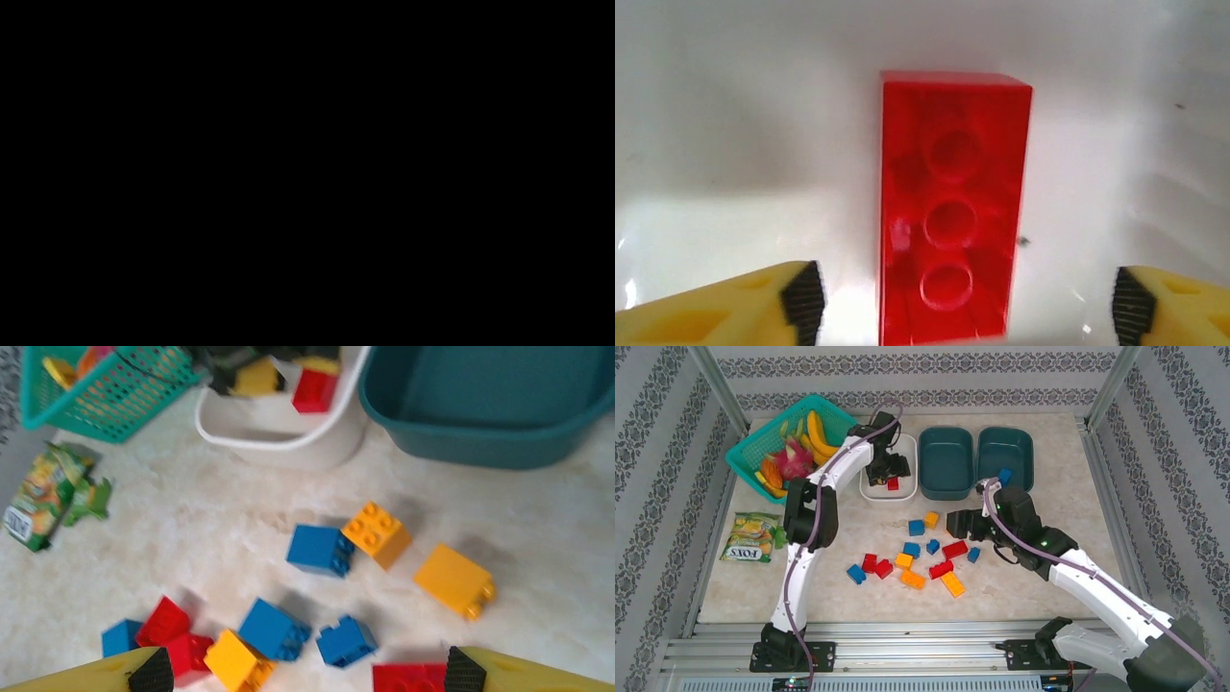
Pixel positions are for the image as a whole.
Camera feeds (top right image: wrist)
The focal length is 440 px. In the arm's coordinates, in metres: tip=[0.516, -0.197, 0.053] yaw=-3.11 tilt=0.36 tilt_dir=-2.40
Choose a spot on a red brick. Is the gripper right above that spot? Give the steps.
Red brick: pixel (952, 210)
Spot straight below the gripper: (958, 266)
Gap right in the picture ≈ -0.002 m
Gap up in the picture ≈ 0.014 m
Picture right, in the arm's axes = (cos(yaw), sin(yaw)) = (cos(-3.11), sin(-3.11)) = (-1.000, -0.032)
Picture up, in the arm's axes = (-sin(yaw), cos(yaw)) = (0.032, -1.000)
Move = gap right × picture right + gap up × picture up = -0.002 × (-1.000, -0.032) + 0.014 × (0.032, -1.000) = (0.002, -0.014) m
Goal = tip + move = (0.516, -0.197) + (0.002, -0.014) = (0.518, -0.211) m
Length of the move = √(0.002² + (-0.014)²) = 0.014 m
Lined up (within 0.02 m)? 0.014 < 0.02, so yes
